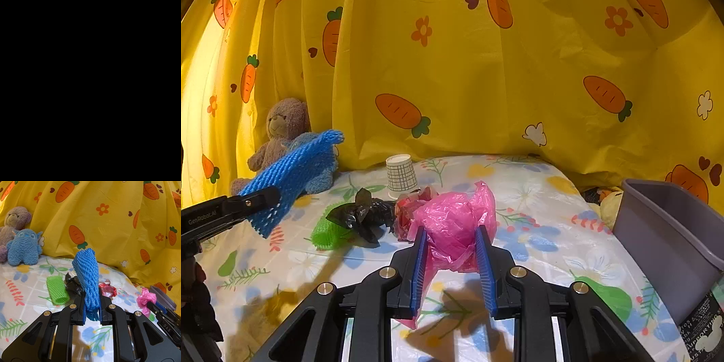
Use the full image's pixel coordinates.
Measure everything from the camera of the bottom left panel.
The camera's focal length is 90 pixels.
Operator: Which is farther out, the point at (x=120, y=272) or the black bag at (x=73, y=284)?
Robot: Probably the point at (x=120, y=272).
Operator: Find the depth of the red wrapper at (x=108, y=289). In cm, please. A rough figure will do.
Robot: About 29 cm from the camera.
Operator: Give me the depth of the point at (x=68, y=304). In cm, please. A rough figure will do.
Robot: Approximately 24 cm.
